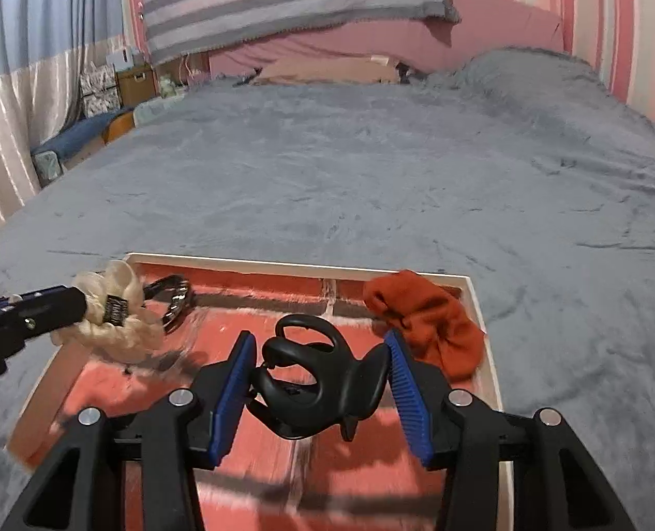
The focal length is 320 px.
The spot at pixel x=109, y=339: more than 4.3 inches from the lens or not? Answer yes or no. Yes.
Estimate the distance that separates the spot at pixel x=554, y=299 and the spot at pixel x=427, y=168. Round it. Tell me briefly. Straight line: 12 inches.
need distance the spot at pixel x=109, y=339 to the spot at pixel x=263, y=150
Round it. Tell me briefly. The distance is about 20 inches.
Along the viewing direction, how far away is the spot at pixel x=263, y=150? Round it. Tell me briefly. It's about 23 inches away.
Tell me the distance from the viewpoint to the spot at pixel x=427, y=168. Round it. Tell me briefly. Maybe 20 inches.
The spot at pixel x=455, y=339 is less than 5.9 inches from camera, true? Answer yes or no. No.
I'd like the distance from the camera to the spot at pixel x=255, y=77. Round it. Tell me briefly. The camera is 53 inches from the spot at pixel x=255, y=77.
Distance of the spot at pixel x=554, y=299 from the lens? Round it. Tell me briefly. I'd say 10 inches.
